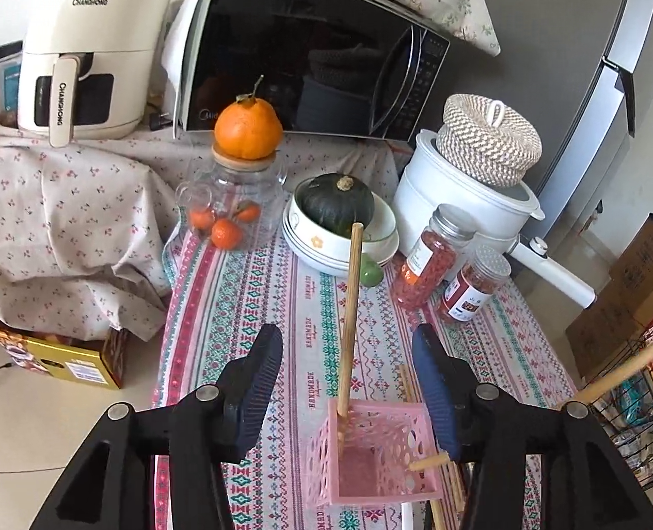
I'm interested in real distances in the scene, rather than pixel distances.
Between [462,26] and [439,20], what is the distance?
65mm

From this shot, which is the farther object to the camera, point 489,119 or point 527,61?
point 527,61

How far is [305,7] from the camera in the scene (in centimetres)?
33.2

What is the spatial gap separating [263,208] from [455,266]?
1.003 feet

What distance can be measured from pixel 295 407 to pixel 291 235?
226 mm

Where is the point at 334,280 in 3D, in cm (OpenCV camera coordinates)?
(1.1, 2.1, 44.7)

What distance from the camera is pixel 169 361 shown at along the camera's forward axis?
28.3 cm

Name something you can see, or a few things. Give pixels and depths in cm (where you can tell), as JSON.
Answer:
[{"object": "pink perforated basket", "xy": [400, 480], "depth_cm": 20.6}, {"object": "wooden chopstick", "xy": [351, 310]}, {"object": "woven lid", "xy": [489, 146], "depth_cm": 34.2}, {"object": "microwave", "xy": [307, 52], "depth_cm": 39.3}, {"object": "dark squash", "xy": [338, 207], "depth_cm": 40.4}, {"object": "air fryer", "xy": [95, 47]}]

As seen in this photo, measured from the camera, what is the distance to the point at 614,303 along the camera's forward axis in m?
0.82

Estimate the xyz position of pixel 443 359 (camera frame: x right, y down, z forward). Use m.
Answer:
(0.037, 0.030, 0.092)

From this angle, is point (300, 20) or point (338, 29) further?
point (338, 29)

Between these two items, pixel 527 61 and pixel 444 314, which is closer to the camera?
pixel 444 314

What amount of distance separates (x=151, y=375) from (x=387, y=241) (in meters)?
0.52

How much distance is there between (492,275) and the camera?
0.36 meters

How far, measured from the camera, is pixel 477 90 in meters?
0.62

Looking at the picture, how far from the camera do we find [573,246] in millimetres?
1953

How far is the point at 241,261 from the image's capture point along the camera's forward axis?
41.8 cm

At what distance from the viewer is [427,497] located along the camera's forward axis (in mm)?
160
